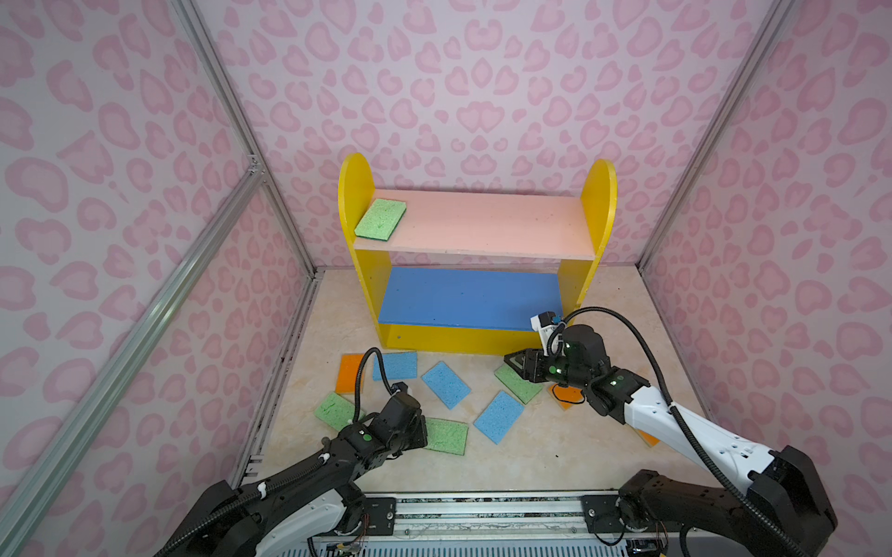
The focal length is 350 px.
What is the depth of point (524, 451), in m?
0.84
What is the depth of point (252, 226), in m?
0.95
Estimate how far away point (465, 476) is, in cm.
80.5
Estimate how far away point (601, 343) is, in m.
0.61
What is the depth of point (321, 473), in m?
0.52
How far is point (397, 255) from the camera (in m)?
1.24
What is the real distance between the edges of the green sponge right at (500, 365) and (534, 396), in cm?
12.0
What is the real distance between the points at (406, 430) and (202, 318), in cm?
52.6
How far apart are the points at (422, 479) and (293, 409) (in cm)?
38.7
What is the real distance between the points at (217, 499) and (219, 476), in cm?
48.7
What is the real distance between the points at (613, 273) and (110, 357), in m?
1.29
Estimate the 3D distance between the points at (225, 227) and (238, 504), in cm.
60.4
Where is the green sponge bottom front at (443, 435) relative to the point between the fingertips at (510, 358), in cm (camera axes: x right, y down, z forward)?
-15.5, 19.6, 4.2
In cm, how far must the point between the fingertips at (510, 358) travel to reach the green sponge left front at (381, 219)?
41.9
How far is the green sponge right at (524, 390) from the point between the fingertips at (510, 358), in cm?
16.5
